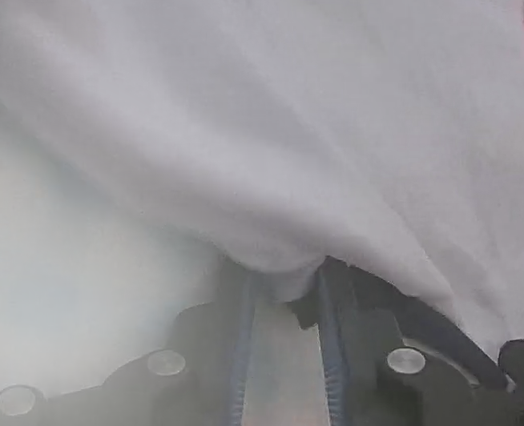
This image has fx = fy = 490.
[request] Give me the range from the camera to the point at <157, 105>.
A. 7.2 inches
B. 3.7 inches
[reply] B
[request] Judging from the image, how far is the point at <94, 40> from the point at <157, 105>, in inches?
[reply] 0.7 inches
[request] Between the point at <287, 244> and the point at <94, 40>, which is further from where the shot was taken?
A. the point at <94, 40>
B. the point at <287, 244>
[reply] B
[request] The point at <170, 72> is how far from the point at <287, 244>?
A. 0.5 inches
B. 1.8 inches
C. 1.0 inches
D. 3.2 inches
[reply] B
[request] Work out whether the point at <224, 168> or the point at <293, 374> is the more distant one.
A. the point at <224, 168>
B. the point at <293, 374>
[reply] B
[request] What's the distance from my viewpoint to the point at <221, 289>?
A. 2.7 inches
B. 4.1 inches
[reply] B
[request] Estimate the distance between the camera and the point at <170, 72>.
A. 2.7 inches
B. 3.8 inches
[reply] B
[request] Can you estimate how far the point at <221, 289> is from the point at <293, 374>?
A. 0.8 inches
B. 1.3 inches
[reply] B
